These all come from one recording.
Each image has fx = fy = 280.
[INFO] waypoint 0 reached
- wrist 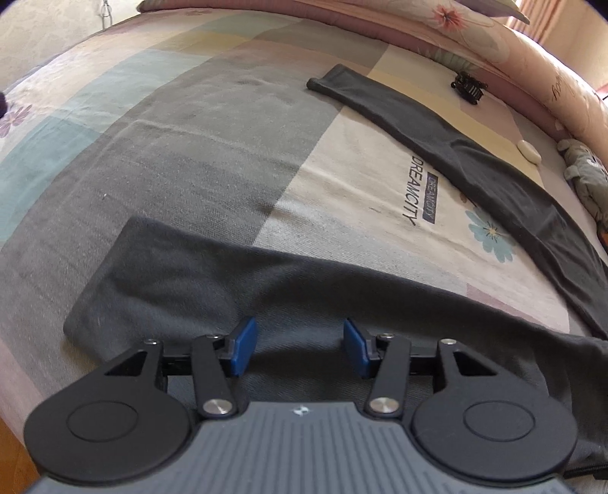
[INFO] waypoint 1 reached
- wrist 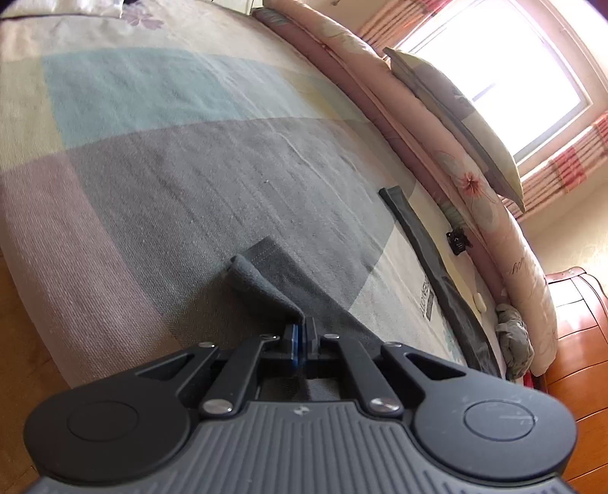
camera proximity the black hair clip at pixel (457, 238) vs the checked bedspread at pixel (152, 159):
checked bedspread
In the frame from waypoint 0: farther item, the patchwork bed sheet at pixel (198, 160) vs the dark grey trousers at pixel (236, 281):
patchwork bed sheet
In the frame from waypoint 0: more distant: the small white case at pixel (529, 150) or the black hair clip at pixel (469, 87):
black hair clip
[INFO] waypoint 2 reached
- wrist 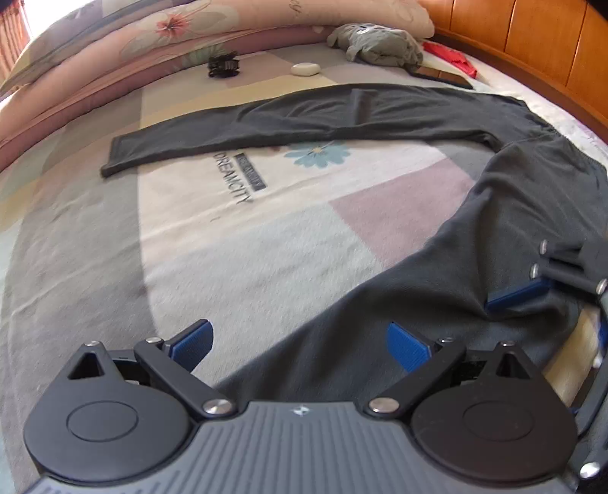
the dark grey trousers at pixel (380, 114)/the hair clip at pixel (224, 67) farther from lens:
hair clip
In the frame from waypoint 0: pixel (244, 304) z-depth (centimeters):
17
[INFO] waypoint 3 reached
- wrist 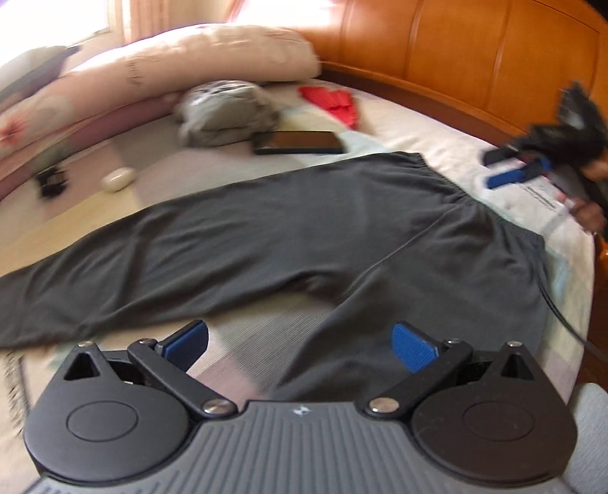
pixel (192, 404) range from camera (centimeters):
6
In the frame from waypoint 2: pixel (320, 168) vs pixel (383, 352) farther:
pixel (320, 168)
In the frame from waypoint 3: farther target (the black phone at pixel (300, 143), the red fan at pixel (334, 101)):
red fan
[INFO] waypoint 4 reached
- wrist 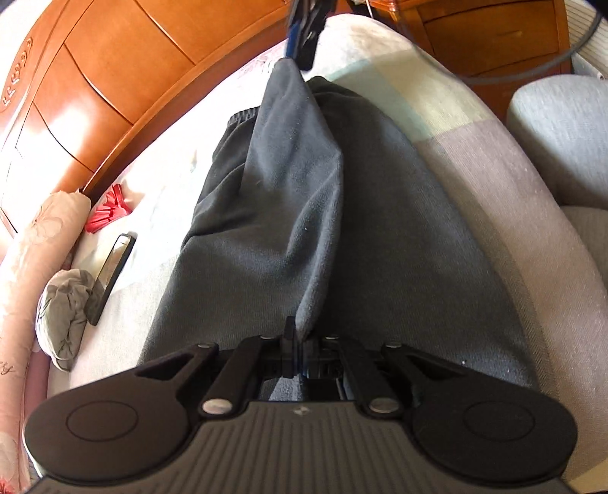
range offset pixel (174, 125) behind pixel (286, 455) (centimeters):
53
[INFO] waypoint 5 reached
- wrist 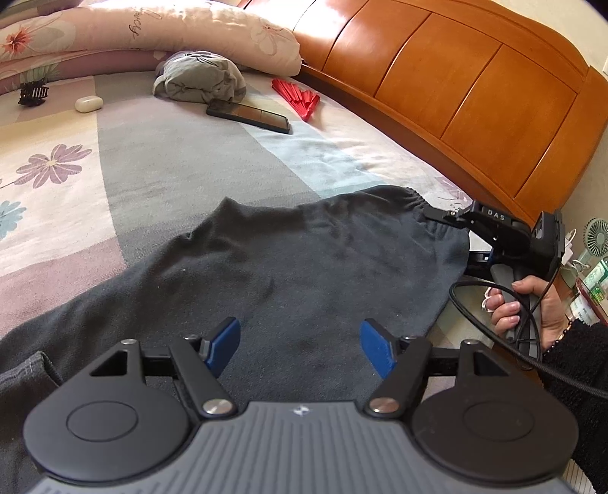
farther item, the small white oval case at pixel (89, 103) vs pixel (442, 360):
small white oval case at pixel (89, 103)
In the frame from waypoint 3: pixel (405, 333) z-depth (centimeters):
12
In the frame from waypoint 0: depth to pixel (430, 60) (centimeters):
52
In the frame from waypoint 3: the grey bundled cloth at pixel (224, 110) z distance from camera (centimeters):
42
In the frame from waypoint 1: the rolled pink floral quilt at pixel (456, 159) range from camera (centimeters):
73
